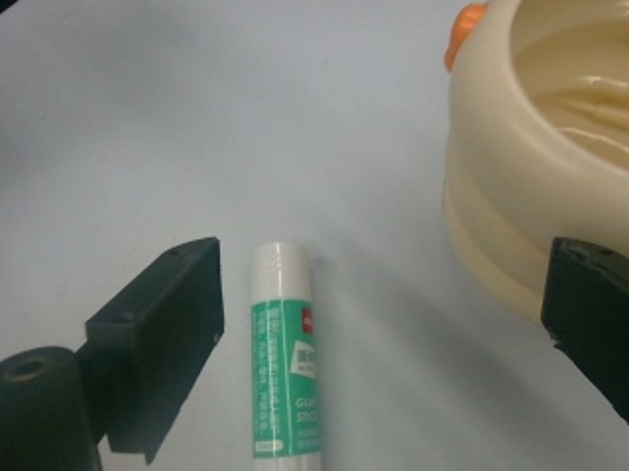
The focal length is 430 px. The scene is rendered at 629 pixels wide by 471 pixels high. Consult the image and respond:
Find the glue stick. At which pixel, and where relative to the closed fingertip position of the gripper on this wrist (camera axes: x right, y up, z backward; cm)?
(284,354), offset (-2.8, -3.9, -5.3)

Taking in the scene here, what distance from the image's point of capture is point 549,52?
142mm

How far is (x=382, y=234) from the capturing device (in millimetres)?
199

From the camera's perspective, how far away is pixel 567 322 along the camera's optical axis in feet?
0.263

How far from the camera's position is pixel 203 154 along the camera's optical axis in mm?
245

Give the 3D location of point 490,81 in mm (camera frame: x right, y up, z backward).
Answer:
(43, 38, -102)

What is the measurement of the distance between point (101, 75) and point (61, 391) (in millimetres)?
288

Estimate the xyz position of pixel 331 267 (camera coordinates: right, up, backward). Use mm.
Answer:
(8, -15, -199)

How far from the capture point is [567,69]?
0.150 meters

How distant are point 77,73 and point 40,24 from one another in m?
0.073

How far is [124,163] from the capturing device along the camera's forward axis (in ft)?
0.843

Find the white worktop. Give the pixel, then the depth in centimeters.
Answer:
[126,128], 26.8 centimeters

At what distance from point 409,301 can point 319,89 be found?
5.15 inches

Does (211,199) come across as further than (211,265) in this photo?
Yes

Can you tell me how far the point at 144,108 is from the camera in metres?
0.270

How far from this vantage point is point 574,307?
3.08 inches

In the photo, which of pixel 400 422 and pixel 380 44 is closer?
pixel 400 422

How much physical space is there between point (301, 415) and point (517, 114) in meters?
0.124

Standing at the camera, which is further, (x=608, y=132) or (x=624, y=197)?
(x=608, y=132)
